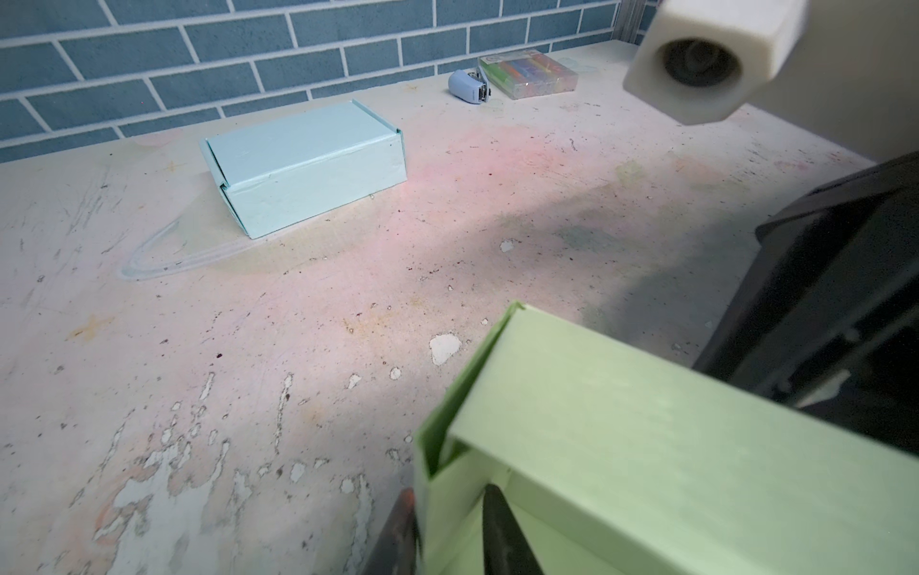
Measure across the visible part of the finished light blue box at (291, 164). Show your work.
Real span: about 15.1 cm
Edges: (221, 191), (393, 126)
Span in pixels = sqrt((393 - 221)^2 + (191 - 126)^2) = 184 px
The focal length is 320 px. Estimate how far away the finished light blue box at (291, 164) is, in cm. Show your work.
Distance = focal length * real span / span in pixels = 320 * 15.1 / 184 = 26.3 cm
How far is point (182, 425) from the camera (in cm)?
17.0
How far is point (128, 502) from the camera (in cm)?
14.7
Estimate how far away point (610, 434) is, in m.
0.062
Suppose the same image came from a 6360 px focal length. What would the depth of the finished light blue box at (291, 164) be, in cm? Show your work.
Distance = focal length * real span / span in pixels = 6360 * 15.1 / 184 = 521.9 cm
